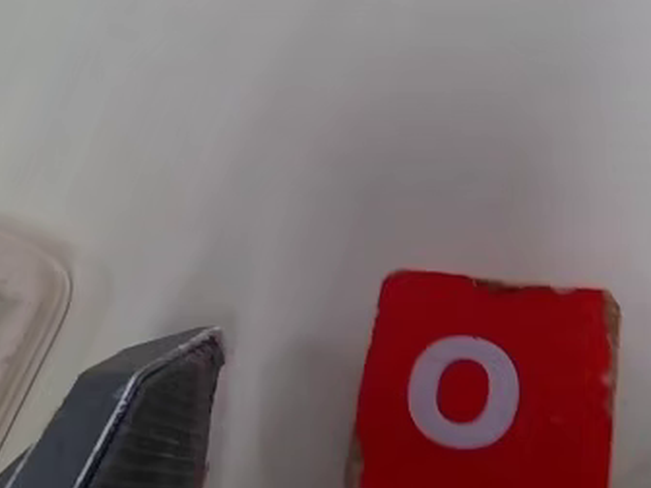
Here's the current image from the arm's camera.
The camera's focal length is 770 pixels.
> Please give distance of the spot at (x=341, y=113) from the spot at (x=198, y=274). Give it in mm. No need to be exact. Answer in JSON.
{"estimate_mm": 34}
> Tell me the distance between the camera and the spot at (x=310, y=2). Give it in mm. No need to be exact. Answer in JSON.
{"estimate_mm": 133}
> the depth at the spot at (x=159, y=90), in mm? No need to be exact. Answer in JSON.
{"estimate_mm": 130}
> Give the depth of the spot at (x=198, y=274) relative to the camera. Give it in mm. No need to be exact. Answer in JSON.
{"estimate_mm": 115}
> Estimate how far the spot at (x=152, y=130) lies from the spot at (x=310, y=2) in the physical scene. Give it in mm. No need to be exact. Answer in JSON.
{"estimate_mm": 35}
> Determine the distance from the spot at (x=233, y=76) to the spot at (x=535, y=61). Give it in mm. No need to be exact. Answer in JSON.
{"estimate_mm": 49}
> Estimate depth: the spot at (x=152, y=130). Give it in mm. No need to be exact. Answer in JSON.
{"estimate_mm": 127}
